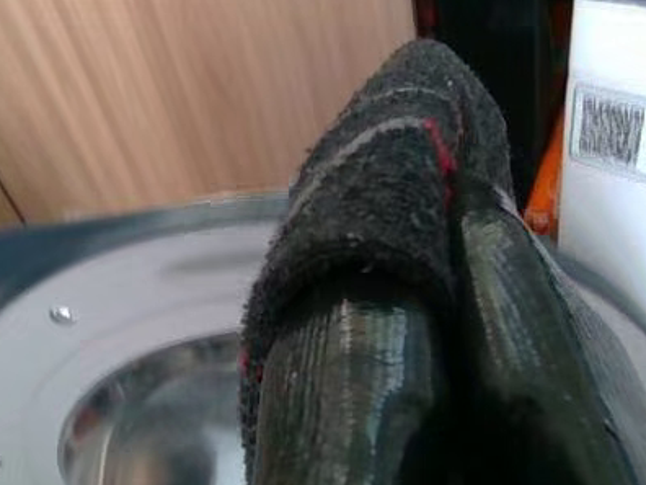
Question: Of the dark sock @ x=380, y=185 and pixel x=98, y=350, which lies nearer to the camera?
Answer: dark sock @ x=380, y=185

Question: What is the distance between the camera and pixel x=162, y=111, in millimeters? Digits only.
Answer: 768

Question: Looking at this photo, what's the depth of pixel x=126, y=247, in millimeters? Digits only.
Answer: 309

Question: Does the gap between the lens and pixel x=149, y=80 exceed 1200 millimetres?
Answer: No.

